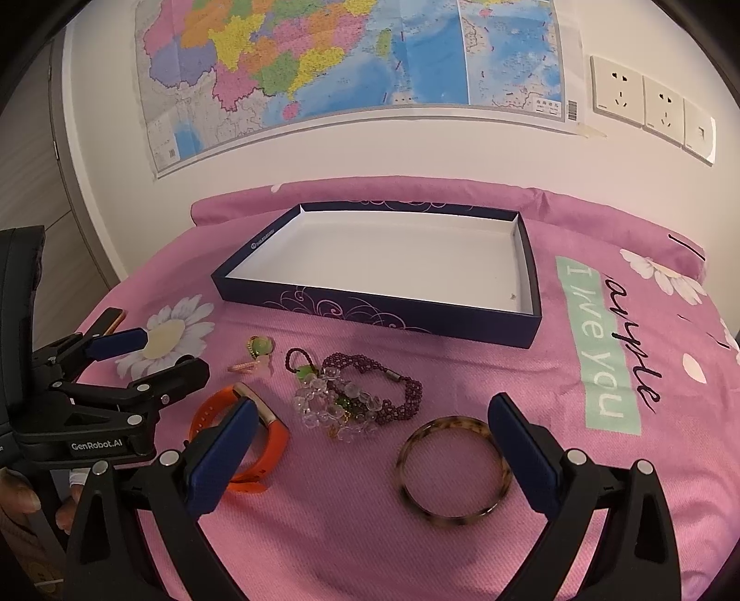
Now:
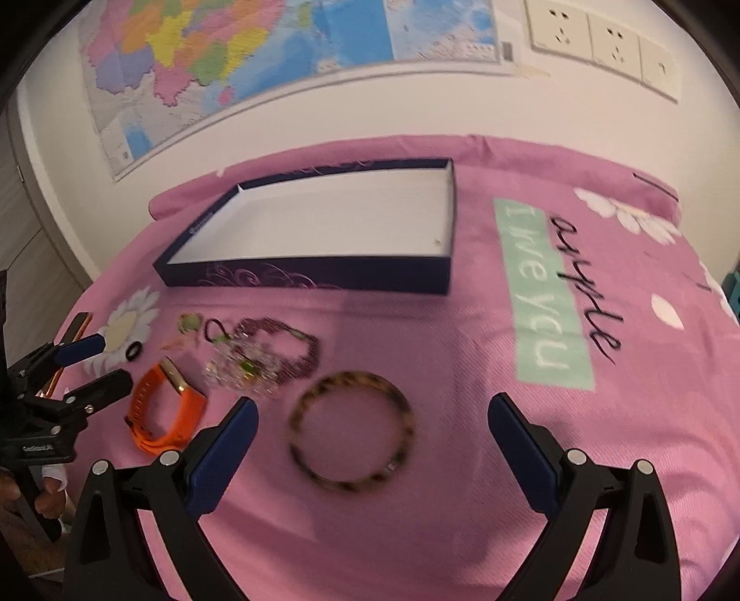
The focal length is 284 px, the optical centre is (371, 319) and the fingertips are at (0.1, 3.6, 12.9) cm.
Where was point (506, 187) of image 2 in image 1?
[563, 245]
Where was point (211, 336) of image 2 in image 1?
[294, 366]
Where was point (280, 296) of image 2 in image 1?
[365, 332]
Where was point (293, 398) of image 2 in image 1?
[398, 439]
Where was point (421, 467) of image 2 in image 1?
[518, 503]
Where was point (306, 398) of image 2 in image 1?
[411, 440]
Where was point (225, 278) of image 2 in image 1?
[302, 305]
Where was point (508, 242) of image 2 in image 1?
[572, 302]
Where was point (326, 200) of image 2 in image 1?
[396, 237]
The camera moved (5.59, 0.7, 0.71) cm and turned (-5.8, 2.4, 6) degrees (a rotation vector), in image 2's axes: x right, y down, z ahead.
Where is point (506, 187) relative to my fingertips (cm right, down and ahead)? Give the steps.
Same point in image 1: (563, 245)
Lens distortion: too large to triangulate
Estimated depth ≈ 25.6 cm
Right of the camera ≈ 14.4 cm
Down from the camera ≈ -14.2 cm
Offset = (right, down, depth) − fingertips = (14.4, -14.2, 25.6) − (0.1, 3.6, 12.9) = (14.3, -17.8, 12.7) cm
Would closing now pinch that exact spot? no
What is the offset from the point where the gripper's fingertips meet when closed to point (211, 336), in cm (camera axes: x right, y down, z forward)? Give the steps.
Same point in image 1: (294, 366)
Lens distortion: too large to triangulate
Estimated depth ≈ 19.2 cm
Right of the camera ≈ -12.2 cm
Down from the camera ≈ 1.3 cm
Offset = (right, down, depth) − fingertips = (-12.2, 1.3, 19.2) − (0.1, 3.6, 12.9) = (-12.3, -2.3, 6.3) cm
Would closing now pinch that exact spot? no
